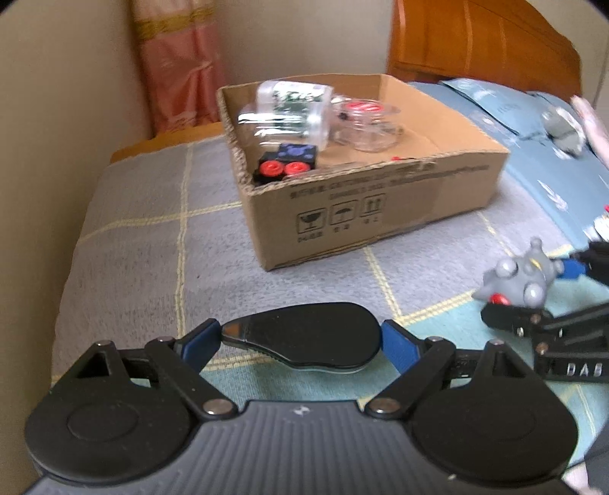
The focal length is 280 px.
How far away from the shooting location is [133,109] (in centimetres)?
57.9

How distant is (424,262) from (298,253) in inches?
4.24

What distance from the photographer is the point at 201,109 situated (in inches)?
28.32

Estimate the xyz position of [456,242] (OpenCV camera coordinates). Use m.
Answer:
(0.147, -0.013, 0.239)

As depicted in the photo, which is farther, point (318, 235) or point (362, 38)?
point (362, 38)

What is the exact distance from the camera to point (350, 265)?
22.3 centimetres

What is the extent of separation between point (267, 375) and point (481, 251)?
220 mm

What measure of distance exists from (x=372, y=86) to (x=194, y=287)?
14.94 inches

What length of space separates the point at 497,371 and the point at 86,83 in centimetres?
62.6

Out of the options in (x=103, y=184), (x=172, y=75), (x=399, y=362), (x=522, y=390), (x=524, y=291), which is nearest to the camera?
(x=522, y=390)

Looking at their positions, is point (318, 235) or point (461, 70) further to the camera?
point (461, 70)

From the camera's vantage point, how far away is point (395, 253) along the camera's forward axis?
231 millimetres

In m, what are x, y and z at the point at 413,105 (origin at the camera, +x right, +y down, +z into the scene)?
(0.153, -0.205, 0.324)

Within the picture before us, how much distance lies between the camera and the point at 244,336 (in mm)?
138

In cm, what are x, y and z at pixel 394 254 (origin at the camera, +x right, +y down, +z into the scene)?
(7.9, -0.1, 23.0)

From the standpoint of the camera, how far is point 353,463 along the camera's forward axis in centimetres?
4.2

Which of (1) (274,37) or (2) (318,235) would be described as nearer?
(2) (318,235)

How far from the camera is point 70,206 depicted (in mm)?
304

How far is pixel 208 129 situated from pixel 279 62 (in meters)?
0.82

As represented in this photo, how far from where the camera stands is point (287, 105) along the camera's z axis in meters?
0.29

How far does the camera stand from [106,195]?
281 mm

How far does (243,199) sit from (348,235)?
8.7cm

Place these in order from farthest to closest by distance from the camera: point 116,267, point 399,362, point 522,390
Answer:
1. point 116,267
2. point 399,362
3. point 522,390
